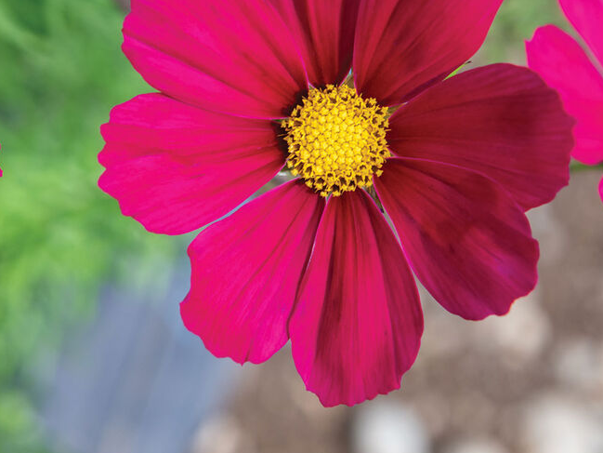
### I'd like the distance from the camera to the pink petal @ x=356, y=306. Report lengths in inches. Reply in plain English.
The pink petal @ x=356, y=306 is at a depth of 7.2in.

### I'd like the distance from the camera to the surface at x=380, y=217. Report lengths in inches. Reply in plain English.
The surface at x=380, y=217 is at a depth of 7.4in.

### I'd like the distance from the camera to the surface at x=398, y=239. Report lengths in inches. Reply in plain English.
The surface at x=398, y=239 is at a depth of 7.4in.

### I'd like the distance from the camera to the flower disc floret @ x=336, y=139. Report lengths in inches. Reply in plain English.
The flower disc floret @ x=336, y=139 is at a depth of 7.2in.

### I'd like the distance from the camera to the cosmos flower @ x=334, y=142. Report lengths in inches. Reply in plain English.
The cosmos flower @ x=334, y=142 is at a depth of 7.3in.

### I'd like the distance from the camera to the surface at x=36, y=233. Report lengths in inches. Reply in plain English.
The surface at x=36, y=233 is at a depth of 13.2in.

